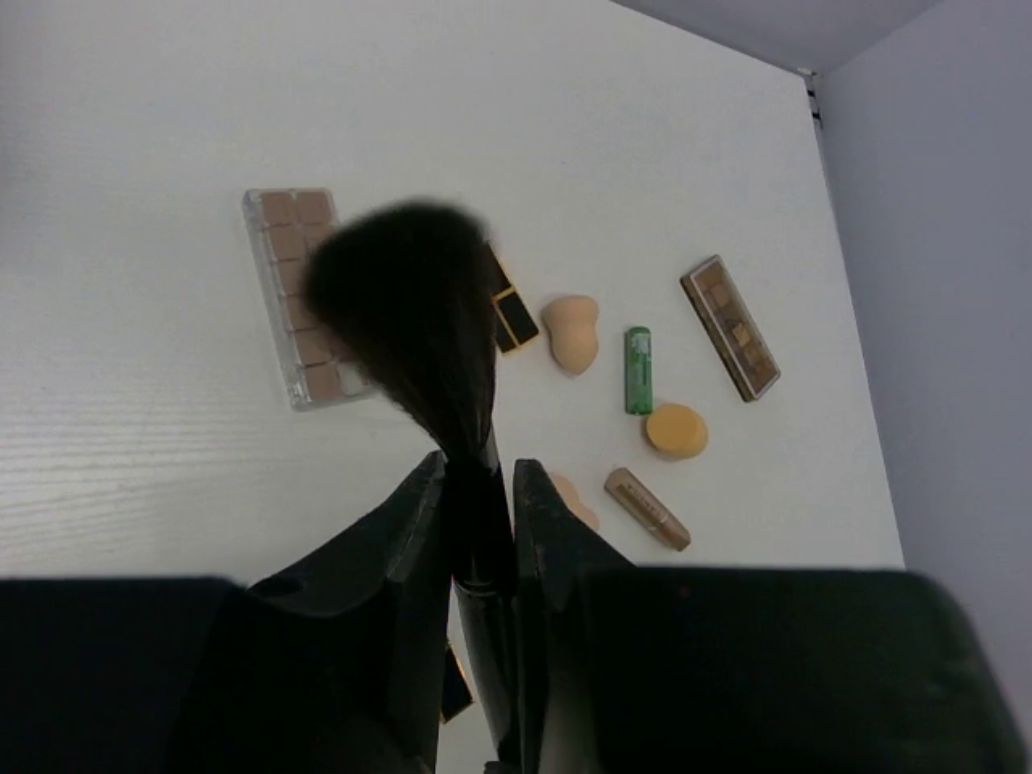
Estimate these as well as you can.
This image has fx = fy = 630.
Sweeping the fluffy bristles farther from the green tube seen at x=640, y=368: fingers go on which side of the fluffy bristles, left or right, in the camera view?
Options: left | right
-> right
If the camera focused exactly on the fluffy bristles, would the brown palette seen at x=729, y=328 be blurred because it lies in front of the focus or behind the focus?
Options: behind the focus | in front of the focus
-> behind the focus
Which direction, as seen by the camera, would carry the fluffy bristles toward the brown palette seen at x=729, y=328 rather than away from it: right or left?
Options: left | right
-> right
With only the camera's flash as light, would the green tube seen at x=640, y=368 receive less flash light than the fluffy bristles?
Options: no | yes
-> yes
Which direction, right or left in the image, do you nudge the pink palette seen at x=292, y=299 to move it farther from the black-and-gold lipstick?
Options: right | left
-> left
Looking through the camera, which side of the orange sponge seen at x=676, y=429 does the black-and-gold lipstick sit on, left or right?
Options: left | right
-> left
